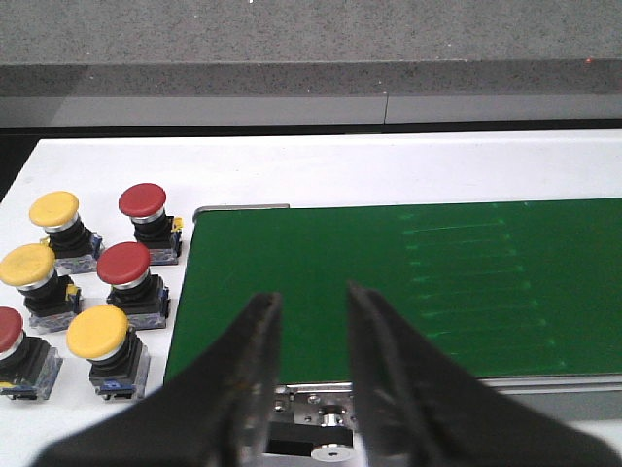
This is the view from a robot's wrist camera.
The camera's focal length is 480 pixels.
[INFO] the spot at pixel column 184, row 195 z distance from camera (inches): 19.8
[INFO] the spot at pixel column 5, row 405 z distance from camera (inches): 14.0
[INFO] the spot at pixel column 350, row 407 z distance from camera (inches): 11.7
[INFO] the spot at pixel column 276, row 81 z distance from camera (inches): 20.4
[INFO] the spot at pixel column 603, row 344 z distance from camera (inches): 11.9
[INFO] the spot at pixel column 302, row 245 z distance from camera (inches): 14.4
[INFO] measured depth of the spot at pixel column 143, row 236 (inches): 16.3
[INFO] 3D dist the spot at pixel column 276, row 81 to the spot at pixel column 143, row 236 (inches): 8.7
